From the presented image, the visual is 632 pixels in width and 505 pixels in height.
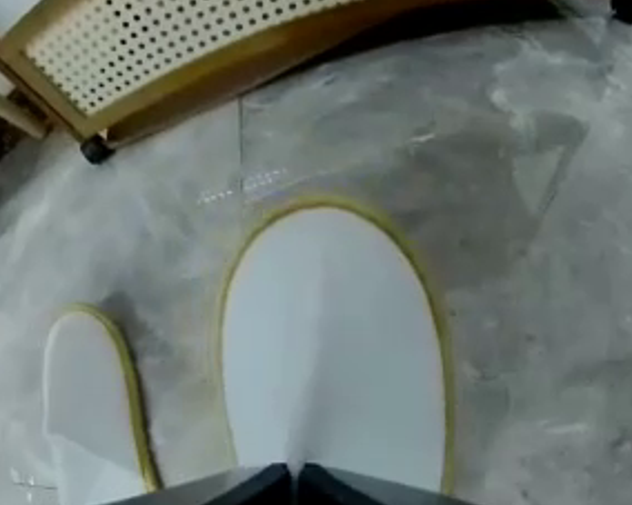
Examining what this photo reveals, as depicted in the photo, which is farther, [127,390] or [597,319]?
[127,390]

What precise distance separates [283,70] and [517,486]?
400 mm

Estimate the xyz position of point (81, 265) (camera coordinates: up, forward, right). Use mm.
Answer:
(-7, 313, -249)

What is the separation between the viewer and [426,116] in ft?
0.896

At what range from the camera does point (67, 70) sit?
0.282m

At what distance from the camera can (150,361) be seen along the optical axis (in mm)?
231

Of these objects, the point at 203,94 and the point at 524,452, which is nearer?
the point at 524,452

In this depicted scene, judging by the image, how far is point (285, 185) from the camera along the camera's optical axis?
0.276 metres

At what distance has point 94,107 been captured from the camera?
326 mm

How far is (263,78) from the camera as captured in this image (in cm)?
34.8

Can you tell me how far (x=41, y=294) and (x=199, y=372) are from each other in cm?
25.8

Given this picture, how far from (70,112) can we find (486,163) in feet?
1.372

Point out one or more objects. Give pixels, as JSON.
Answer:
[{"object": "larger-looking slipper", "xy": [334, 337]}]

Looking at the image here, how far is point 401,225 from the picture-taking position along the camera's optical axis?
228 millimetres

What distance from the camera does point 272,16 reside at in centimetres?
28.4

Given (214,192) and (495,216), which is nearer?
(495,216)

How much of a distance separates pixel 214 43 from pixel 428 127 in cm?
21.3

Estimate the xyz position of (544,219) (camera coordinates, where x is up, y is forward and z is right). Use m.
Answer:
(0.026, 0.202, 0.150)
